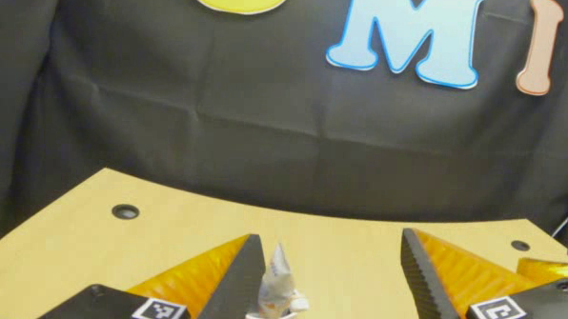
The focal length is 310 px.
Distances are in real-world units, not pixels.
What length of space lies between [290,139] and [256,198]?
8.98 inches

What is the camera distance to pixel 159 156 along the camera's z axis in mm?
890

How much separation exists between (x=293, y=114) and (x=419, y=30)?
1.480 feet

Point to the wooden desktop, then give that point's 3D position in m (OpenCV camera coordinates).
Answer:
(355,318), at (0.099, 0.305, 0.434)

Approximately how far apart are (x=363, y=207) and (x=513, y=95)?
61.8 cm

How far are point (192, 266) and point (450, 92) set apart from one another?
86.1cm

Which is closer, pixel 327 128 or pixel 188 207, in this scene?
pixel 188 207

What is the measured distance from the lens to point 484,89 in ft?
2.420

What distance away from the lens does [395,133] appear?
0.817m

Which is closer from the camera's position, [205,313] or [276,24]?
[205,313]

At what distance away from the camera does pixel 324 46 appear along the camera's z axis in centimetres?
76.3

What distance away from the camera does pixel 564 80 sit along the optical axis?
680mm

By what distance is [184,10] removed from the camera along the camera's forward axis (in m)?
0.746

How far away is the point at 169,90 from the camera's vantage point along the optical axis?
82.6cm

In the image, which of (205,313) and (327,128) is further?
(327,128)

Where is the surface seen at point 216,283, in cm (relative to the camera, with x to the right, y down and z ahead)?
(-2.9, 5.8, 11.3)

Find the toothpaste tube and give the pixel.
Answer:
[275, 282]

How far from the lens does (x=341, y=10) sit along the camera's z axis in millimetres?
725

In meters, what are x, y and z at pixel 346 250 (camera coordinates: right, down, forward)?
(0.129, 0.236, 0.647)
